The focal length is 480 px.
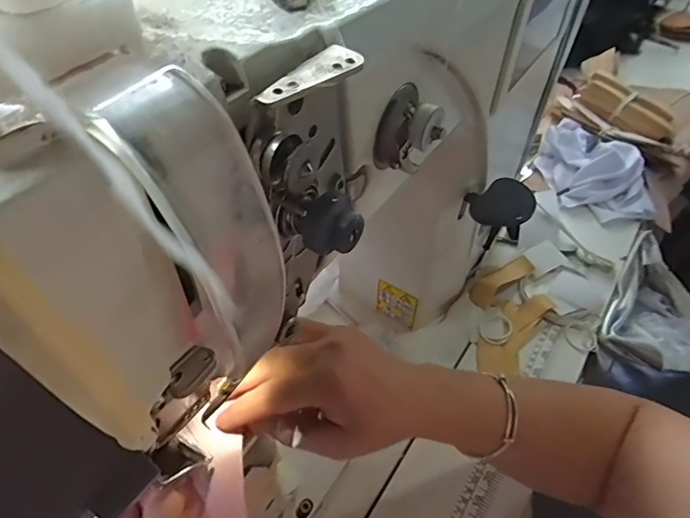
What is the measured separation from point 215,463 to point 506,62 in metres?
0.304

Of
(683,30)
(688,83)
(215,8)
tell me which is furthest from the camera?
(688,83)

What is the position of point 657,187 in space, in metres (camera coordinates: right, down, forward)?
(0.449, -0.102, 0.695)

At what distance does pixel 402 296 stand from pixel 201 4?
40.7cm

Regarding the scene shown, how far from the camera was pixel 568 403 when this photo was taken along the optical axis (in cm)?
37.1

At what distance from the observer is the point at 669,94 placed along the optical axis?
0.764 metres

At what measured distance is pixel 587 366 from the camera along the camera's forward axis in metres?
0.529

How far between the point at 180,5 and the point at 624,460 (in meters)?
0.404

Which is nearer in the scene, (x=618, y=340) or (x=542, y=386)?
(x=542, y=386)

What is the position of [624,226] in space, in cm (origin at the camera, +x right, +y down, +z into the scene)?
(36.9, -4.2, 63.9)

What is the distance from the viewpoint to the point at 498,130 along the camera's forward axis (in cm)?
67.0

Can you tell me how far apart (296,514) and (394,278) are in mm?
243

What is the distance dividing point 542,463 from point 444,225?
20.9 centimetres

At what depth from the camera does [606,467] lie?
362 mm

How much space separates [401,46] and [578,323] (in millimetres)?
441

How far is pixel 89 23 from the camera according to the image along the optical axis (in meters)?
0.106

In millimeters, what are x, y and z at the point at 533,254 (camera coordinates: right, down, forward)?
(245, -6, 630)

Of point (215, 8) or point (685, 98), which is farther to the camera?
point (685, 98)

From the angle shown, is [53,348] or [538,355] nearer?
[53,348]

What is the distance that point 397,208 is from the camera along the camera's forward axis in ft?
1.437

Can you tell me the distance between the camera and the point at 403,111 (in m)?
0.210

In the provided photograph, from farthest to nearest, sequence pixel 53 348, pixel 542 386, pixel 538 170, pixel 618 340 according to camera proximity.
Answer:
pixel 538 170, pixel 618 340, pixel 542 386, pixel 53 348

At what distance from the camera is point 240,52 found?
142mm
